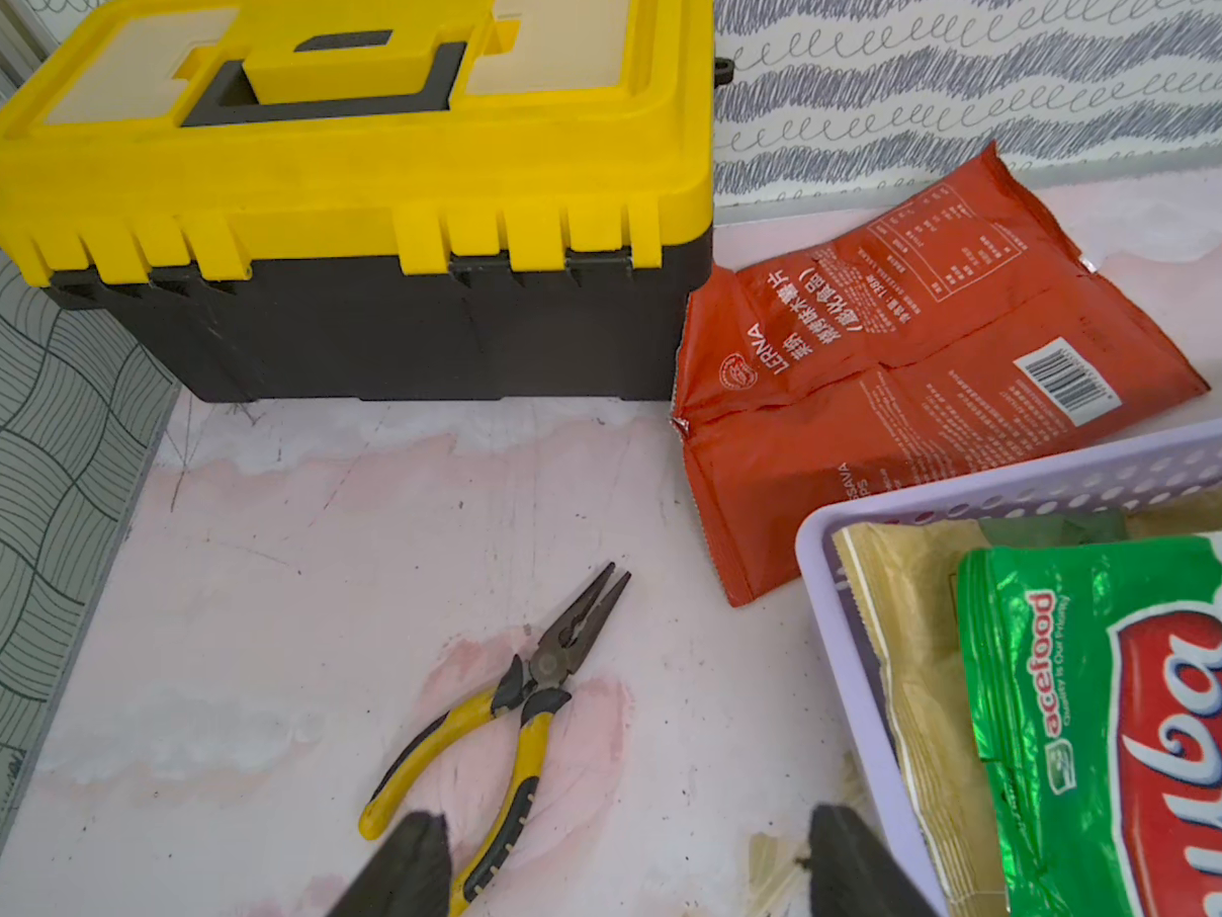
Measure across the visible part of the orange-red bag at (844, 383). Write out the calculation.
True span ≈ 26.8 cm
Endpoints: (683, 458), (1090, 270)
Apparent span = √((1090 - 683)² + (458 - 270)²) = 448 px
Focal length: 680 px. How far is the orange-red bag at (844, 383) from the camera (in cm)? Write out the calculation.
Depth = focal length · true span / apparent span = 680 · 26.8 / 448 = 40.7 cm
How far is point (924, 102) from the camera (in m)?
0.472
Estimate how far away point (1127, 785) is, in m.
0.219
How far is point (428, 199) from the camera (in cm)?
29.5
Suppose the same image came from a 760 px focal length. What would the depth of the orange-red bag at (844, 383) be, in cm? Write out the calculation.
Depth = focal length · true span / apparent span = 760 · 26.8 / 448 = 45.5 cm
